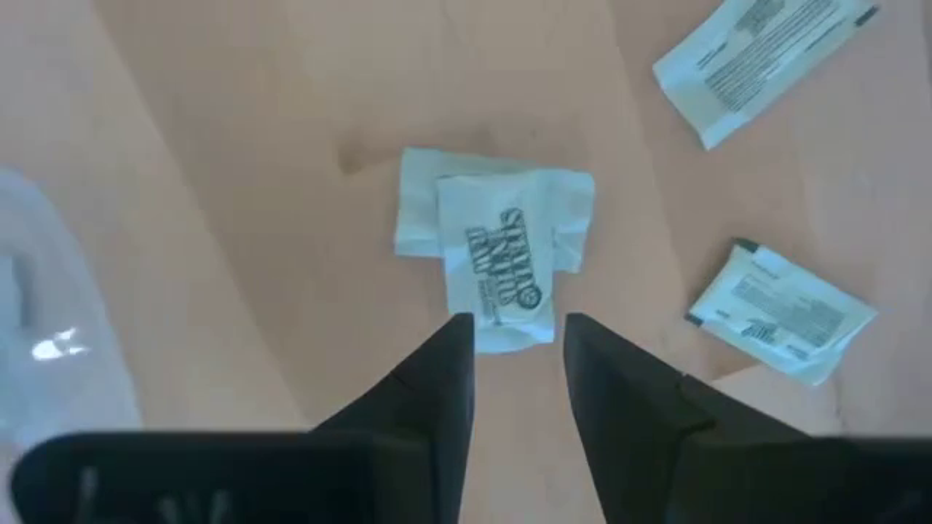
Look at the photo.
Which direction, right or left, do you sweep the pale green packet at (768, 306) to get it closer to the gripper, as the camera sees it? left
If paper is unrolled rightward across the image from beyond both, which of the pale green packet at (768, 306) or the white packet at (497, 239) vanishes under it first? the white packet
